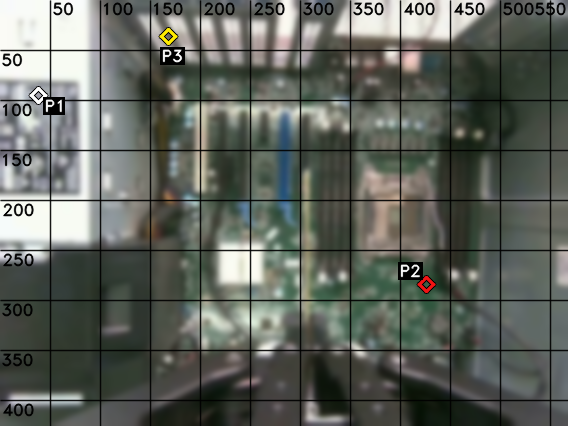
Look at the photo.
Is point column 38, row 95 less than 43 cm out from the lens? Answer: yes
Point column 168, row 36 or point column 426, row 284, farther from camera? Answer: point column 426, row 284
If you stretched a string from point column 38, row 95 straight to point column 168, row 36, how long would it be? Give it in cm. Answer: 12 cm
